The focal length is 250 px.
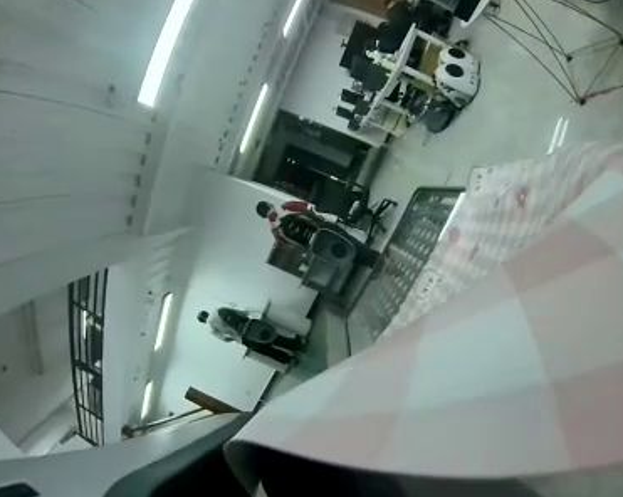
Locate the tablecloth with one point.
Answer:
[561,346]

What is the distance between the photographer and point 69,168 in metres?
1.438

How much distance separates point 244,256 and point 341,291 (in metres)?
1.563

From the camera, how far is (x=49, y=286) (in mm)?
1294

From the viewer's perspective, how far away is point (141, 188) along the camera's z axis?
7.862 ft

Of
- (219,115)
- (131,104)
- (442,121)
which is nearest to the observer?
(131,104)

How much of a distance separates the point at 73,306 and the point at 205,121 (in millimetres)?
3452

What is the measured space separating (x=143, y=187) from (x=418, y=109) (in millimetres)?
3077

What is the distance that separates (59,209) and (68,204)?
91mm

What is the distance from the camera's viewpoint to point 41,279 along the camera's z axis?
4.032 feet

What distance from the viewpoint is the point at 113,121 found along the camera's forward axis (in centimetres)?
170.5

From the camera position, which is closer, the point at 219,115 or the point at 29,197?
the point at 29,197

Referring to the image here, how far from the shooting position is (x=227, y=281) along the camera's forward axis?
3.774 metres

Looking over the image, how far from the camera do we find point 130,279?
2.630 m

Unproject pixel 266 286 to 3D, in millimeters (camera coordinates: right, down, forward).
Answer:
(-683, 571, 3793)

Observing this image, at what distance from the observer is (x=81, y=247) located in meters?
1.761

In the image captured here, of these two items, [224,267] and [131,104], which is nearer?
[131,104]

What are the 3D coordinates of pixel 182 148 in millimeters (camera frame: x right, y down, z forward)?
(-1598, -1341, 2945)
